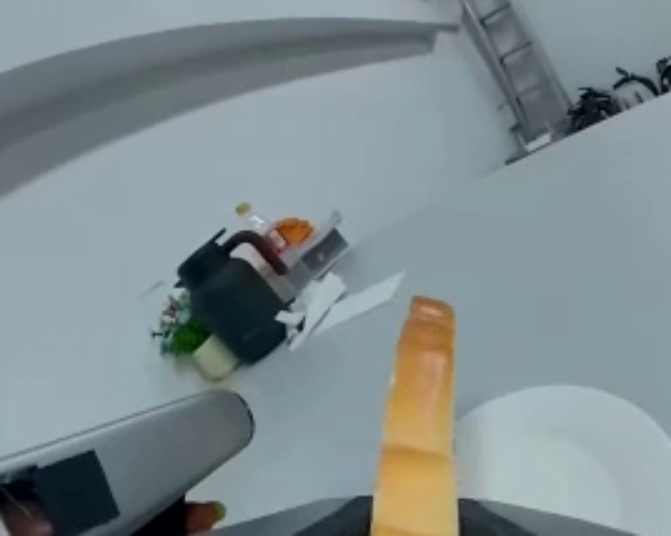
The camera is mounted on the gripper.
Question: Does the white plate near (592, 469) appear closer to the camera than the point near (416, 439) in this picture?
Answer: No

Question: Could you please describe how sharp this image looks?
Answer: The image looks rather soft and blurry, with little fine detail.

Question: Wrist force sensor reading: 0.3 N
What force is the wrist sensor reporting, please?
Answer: 0.3 N

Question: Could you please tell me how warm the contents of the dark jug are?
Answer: I'm sorry, but the temperature of anything inside the jug can't be told from a photo.

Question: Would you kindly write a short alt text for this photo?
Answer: A tilted close-range view of a pale surface with a dark jug, a small potted plant and other items grouped together.

